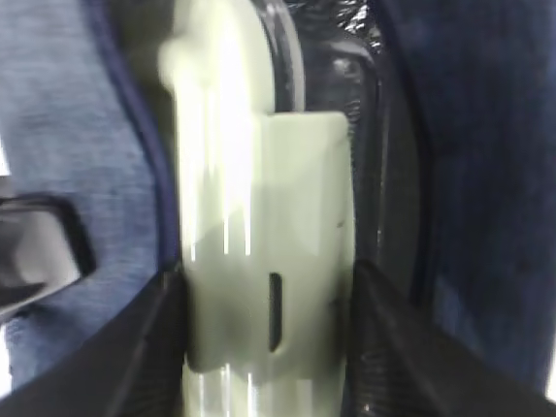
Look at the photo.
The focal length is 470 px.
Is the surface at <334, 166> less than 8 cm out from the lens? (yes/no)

no

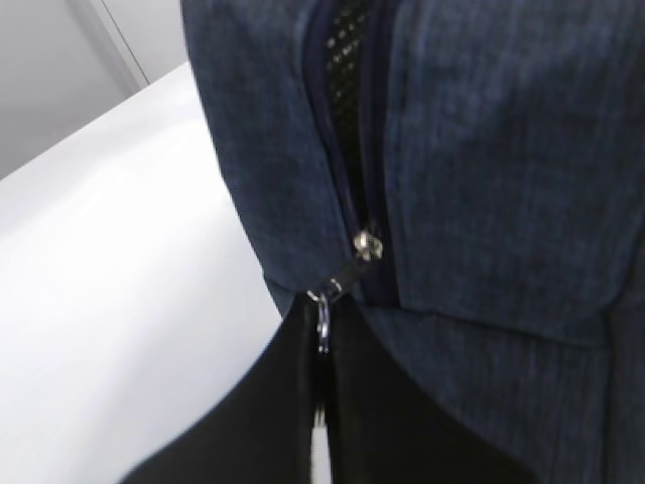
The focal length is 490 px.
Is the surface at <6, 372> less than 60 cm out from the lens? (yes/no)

yes

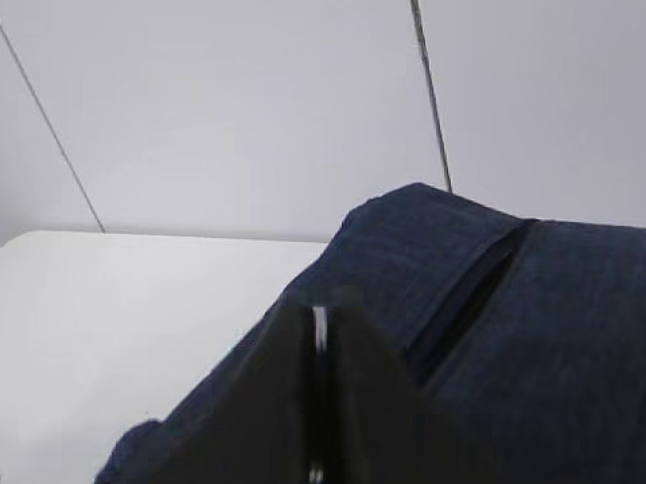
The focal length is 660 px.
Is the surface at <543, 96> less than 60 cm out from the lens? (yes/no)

yes

